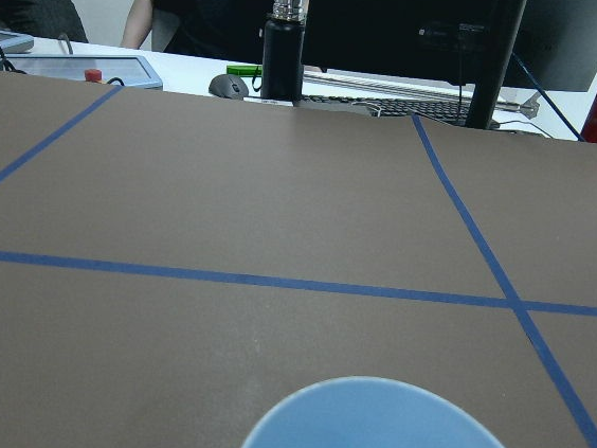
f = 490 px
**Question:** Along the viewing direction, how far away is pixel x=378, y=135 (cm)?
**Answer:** roughly 60.7 centimeters

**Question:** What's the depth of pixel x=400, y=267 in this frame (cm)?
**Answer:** roughly 35.8 centimeters

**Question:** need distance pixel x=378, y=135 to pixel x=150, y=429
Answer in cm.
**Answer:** roughly 46.6 centimeters

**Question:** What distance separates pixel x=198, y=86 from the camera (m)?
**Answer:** roughly 1.053 meters

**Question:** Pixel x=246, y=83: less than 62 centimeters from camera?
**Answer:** nope

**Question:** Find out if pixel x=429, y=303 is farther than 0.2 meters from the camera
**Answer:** yep

